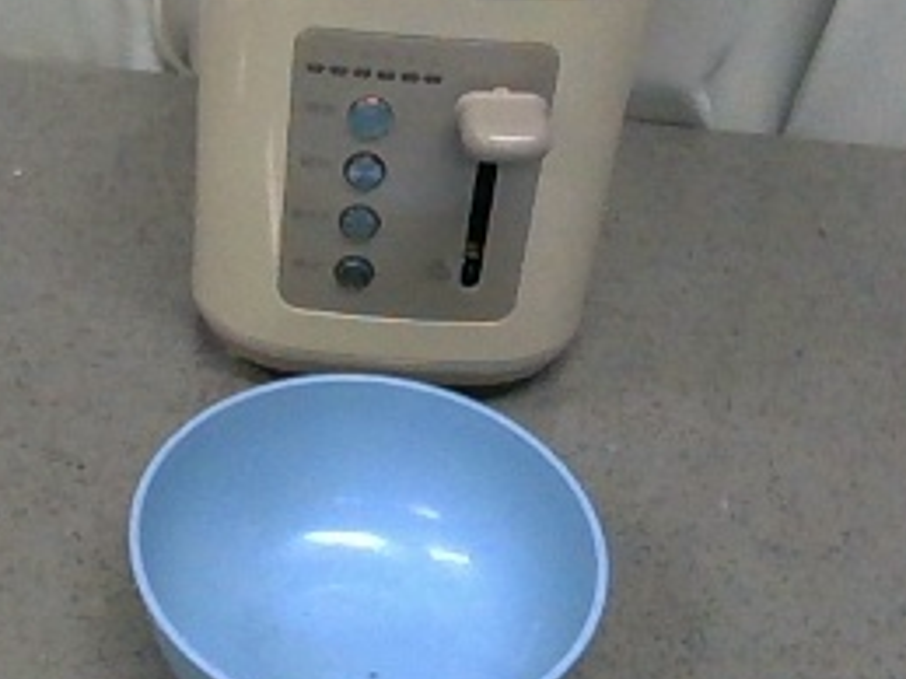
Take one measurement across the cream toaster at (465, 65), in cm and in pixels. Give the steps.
Actual size ≈ 14.4 cm
Edges: (196, 44), (632, 78)
Size in pixels = √((632 - 196)² + (78 - 44)²) = 437 px
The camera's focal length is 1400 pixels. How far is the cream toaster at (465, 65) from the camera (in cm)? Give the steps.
Depth = focal length × actual size / size in pixels = 1400 × 14.4 / 437 = 46.1 cm
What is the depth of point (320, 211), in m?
0.475
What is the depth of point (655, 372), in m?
0.552
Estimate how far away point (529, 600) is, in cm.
41.7
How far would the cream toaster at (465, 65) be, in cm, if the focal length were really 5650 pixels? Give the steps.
Depth = focal length × actual size / size in pixels = 5650 × 14.4 / 437 = 186.2 cm
